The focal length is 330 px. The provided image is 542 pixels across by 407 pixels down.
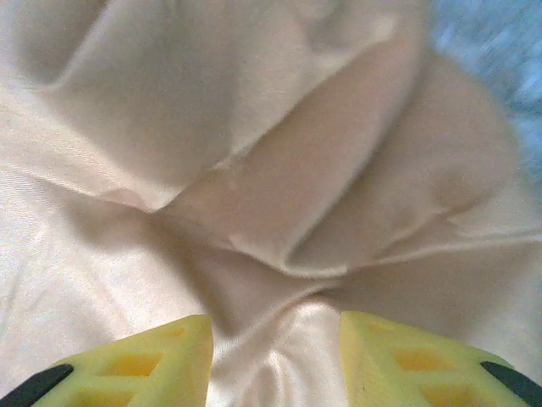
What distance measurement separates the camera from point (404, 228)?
10.7cm

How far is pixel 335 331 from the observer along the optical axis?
119 millimetres

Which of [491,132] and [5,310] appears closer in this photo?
[491,132]

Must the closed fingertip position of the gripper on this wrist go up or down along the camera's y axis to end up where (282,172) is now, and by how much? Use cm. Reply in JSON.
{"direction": "up", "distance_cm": 4.6}

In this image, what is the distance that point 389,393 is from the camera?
5.7 centimetres

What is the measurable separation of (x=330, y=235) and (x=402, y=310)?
3.7 cm

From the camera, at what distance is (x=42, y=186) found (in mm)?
122

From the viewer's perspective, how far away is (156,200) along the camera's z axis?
0.117 metres

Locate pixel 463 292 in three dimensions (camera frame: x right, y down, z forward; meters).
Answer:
(0.064, 0.029, 0.109)

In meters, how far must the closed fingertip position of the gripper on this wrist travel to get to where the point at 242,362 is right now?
0.045

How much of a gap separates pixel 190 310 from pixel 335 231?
0.206 feet

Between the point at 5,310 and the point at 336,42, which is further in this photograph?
the point at 5,310

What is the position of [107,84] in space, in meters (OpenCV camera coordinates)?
(-0.055, -0.040, 0.110)

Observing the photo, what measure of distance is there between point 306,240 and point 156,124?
64 mm

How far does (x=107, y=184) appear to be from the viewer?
118 mm

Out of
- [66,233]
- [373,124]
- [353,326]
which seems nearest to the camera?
[353,326]

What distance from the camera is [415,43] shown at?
9.4cm

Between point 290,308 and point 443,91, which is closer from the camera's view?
point 443,91

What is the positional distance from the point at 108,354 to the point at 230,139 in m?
0.069

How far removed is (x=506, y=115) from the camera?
0.095 meters

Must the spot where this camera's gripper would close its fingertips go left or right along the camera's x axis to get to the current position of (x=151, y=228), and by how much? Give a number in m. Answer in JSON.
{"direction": "left", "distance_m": 0.045}

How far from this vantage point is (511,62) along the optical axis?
9.2 centimetres

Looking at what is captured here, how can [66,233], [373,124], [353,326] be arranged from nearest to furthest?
[353,326] → [373,124] → [66,233]

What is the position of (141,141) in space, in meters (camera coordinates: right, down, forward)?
(-0.045, -0.021, 0.113)

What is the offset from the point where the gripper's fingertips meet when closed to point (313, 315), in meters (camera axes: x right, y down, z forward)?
(0.014, 0.005, 0.025)

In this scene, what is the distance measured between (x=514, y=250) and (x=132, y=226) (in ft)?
0.423

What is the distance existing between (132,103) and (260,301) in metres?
0.082
